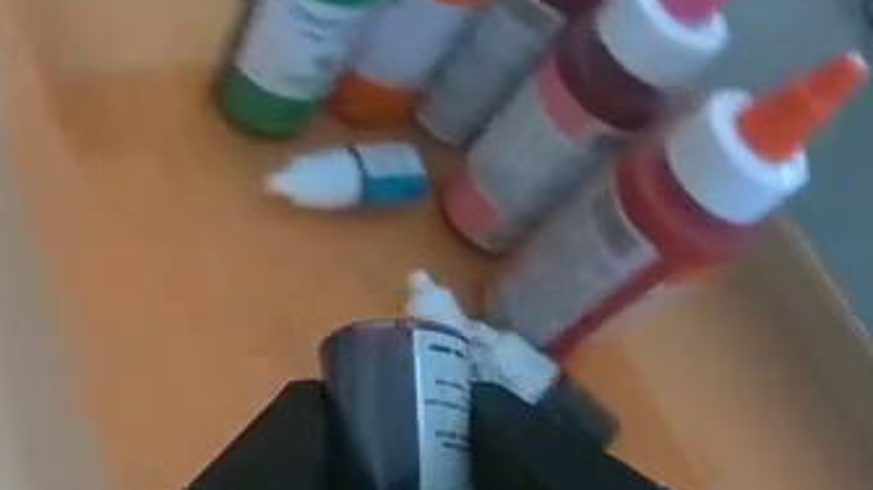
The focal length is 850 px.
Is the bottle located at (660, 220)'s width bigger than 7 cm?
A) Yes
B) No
B

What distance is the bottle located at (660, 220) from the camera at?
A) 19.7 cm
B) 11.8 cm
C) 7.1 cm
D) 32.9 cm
A

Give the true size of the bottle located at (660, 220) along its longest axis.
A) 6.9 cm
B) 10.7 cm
B

